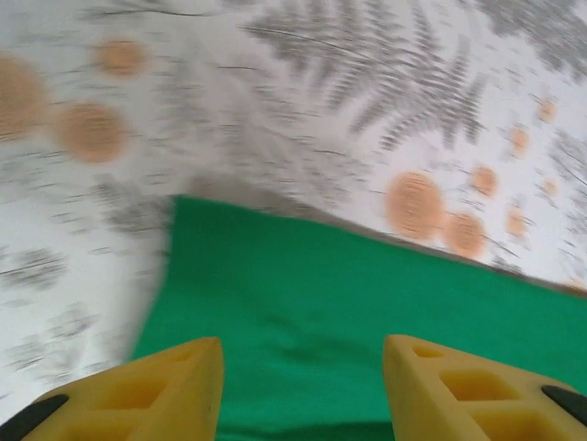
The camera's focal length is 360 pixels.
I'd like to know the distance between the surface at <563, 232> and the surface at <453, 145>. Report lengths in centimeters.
about 10.9 cm
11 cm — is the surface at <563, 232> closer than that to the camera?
nope
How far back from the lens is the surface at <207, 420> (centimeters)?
about 8.0 cm
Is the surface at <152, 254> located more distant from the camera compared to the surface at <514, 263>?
nope
